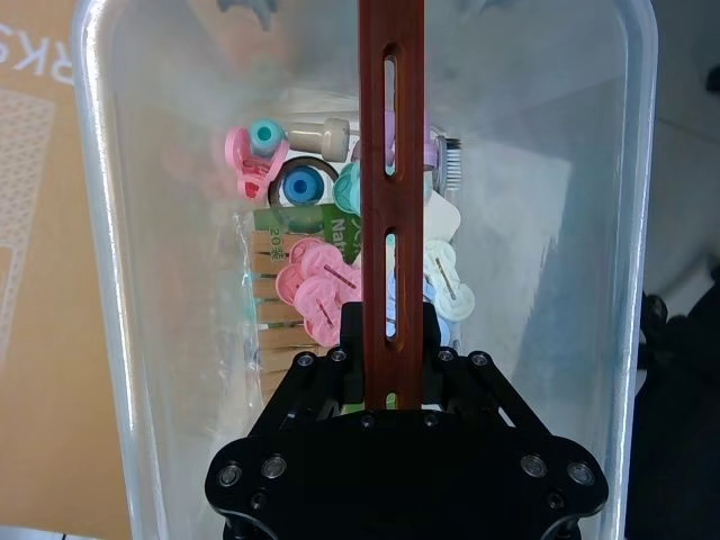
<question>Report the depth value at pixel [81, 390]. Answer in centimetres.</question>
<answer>47.9 centimetres</answer>
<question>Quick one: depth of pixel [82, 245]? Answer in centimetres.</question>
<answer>46.3 centimetres</answer>
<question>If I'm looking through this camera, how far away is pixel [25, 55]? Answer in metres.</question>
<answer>0.437 metres</answer>
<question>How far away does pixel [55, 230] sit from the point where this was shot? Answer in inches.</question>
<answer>18.0 inches</answer>
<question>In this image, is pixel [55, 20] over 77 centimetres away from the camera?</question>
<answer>No</answer>
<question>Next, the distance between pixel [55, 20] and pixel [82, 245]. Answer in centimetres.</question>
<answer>22.5 centimetres</answer>
